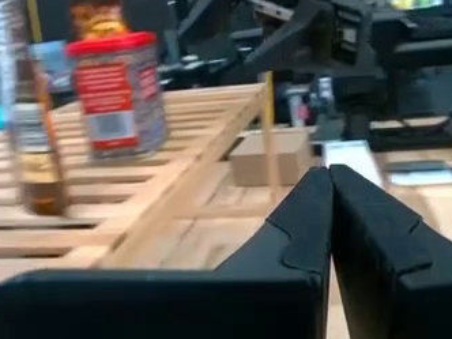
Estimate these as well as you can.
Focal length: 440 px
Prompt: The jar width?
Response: approximately 5.7cm

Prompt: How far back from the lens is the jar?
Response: approximately 28.0cm

